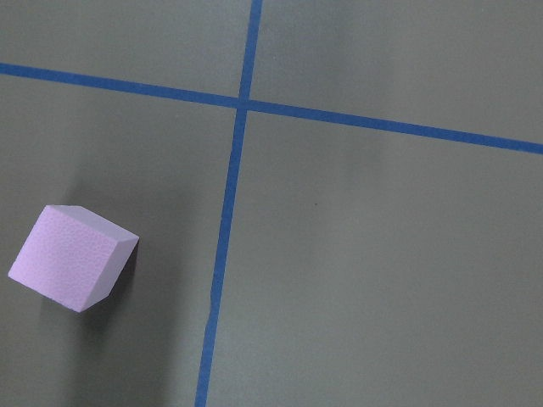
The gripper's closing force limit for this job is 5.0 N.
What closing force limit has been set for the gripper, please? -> 5.0 N
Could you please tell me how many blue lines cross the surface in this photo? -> Two blue lines
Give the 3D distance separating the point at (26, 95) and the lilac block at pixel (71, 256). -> Approx. 170 mm.
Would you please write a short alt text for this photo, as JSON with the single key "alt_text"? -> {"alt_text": "A pale purple block on a grey surface marked with crossing blue lines"}
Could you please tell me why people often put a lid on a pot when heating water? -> A lid keeps heat and steam in, so the water boils sooner.
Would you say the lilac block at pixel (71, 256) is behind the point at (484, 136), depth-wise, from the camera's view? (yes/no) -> No.
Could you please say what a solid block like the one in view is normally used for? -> A block like this is normally used for stacking, building or practising picking things up.
